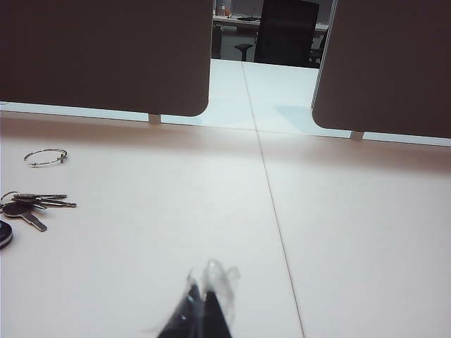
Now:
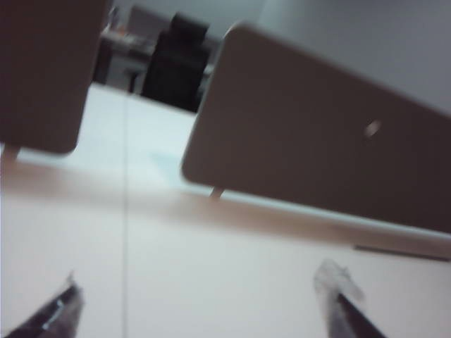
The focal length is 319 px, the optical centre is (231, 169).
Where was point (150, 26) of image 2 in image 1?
out of view
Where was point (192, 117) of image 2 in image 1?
[310, 71]
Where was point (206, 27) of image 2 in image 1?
out of view
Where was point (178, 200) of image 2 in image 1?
[314, 144]
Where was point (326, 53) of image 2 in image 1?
out of view
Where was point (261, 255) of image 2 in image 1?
[428, 193]
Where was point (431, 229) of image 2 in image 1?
out of view
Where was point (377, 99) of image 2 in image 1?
out of view
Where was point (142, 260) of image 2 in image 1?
[289, 199]
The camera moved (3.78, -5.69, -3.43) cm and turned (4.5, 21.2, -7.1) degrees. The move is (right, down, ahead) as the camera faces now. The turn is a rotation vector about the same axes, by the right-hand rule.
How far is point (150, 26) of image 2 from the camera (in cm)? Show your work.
Match in image 1: out of view, so can't triangulate
Estimated depth ~ 383.0 cm
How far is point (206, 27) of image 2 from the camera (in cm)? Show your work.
Match in image 1: out of view, so can't triangulate
Estimated depth ~ 282.3 cm
